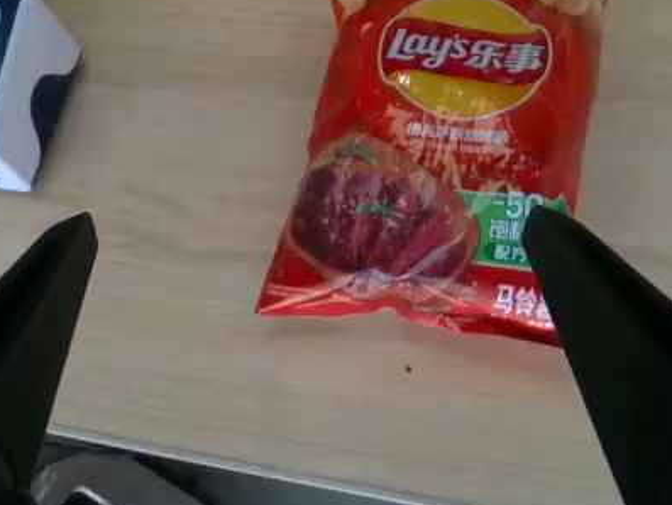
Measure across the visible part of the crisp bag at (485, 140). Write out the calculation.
True size ≈ 13.5 cm
Endpoints: (317, 111), (579, 157)
Apparent size = √((579 − 317)² + (157 − 111)²) = 266 px
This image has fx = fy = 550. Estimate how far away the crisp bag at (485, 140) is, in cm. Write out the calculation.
Depth = focal length × true size ÷ apparent size = 550 × 13.5 ÷ 266 = 27.9 cm
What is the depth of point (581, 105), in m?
0.281
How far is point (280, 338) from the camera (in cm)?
33.3
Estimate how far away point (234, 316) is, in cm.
33.8
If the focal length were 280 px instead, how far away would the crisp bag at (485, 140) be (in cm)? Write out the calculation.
Depth = focal length × true size ÷ apparent size = 280 × 13.5 ÷ 266 = 14.2 cm
